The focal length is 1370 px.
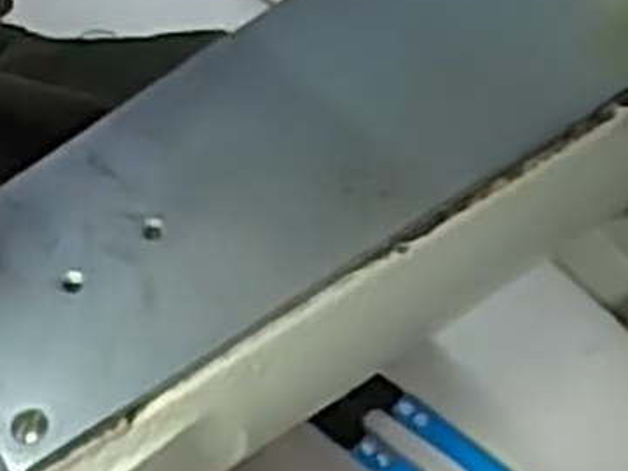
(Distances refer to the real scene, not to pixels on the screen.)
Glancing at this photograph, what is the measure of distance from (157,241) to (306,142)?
0.097ft

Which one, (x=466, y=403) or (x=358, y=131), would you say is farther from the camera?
(x=466, y=403)

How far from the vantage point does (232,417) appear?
224mm

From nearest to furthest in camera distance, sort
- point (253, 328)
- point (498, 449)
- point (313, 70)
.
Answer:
1. point (253, 328)
2. point (313, 70)
3. point (498, 449)

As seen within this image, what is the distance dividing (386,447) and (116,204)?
13.8 cm

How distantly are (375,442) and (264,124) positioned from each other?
0.133 m

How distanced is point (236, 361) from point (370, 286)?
2.6 cm

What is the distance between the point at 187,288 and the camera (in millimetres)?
219

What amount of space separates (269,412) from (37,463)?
4.0cm

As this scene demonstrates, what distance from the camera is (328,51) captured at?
9.52 inches

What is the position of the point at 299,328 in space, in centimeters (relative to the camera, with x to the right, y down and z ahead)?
(-0.2, 1.5, 22.3)

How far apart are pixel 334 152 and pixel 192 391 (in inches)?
1.82

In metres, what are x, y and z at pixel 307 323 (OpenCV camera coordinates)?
(-0.001, 0.014, 0.223)

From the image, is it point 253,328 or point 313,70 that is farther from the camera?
point 313,70

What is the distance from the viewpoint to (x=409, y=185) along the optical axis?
229 millimetres

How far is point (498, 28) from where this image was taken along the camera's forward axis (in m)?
0.246

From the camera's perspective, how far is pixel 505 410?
350mm

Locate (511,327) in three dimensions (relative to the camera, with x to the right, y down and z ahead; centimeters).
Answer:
(5.2, 2.4, 35.7)

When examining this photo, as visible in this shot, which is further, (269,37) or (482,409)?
(482,409)

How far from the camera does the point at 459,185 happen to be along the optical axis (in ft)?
0.754

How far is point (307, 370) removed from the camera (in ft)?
0.754

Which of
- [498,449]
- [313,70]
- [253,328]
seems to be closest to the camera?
[253,328]

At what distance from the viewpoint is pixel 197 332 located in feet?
0.707
